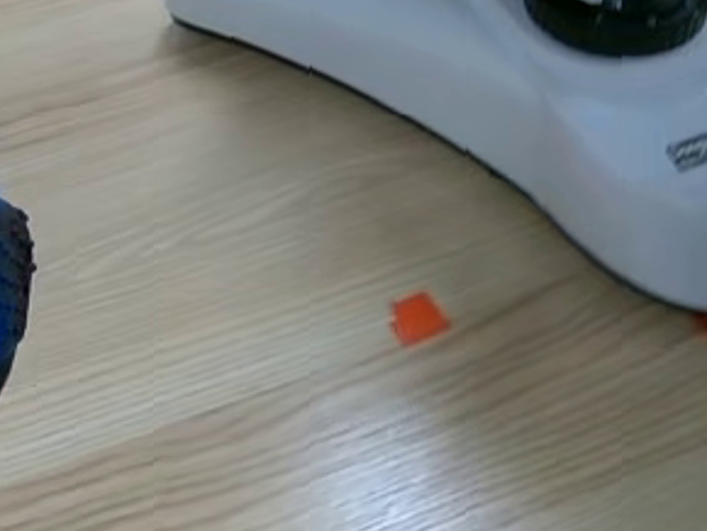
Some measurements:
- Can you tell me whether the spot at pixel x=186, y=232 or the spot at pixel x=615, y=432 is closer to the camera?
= spot at pixel x=615, y=432
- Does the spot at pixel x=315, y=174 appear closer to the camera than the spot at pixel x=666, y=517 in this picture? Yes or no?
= No.
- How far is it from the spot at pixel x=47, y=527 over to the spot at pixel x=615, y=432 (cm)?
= 18.7
